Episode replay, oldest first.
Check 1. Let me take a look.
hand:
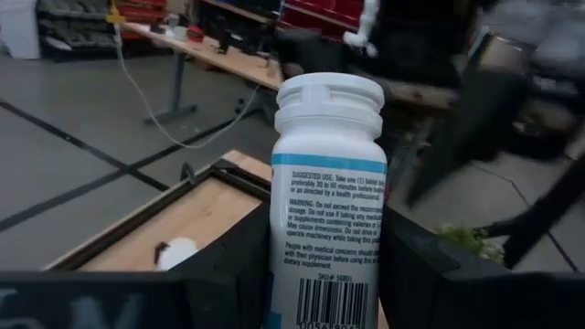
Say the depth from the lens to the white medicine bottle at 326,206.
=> About 83 millimetres
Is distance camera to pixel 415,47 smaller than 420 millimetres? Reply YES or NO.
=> YES
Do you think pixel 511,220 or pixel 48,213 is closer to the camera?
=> Pixel 511,220
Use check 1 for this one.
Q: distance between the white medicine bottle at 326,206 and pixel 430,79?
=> About 131 millimetres
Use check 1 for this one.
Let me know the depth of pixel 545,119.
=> About 153 millimetres
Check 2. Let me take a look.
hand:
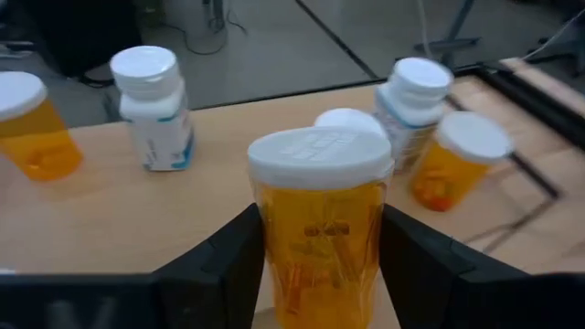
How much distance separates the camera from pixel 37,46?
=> About 1849 millimetres
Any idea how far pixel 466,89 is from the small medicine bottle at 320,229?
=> About 700 millimetres
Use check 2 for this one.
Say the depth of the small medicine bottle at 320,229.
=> About 83 millimetres
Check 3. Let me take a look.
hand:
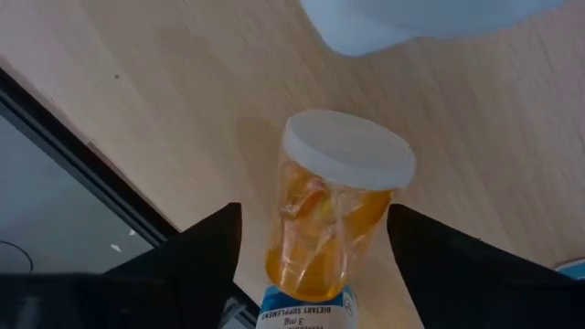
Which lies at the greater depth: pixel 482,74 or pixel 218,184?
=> Pixel 218,184
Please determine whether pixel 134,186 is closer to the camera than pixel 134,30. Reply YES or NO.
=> NO
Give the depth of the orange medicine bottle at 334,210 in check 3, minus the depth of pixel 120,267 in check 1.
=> -410 millimetres
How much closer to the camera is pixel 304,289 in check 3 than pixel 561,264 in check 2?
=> 267 millimetres
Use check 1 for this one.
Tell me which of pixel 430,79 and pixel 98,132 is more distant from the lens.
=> Pixel 98,132
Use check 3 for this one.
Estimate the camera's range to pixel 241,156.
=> About 137 millimetres
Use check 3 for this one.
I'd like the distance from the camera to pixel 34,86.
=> About 135 millimetres
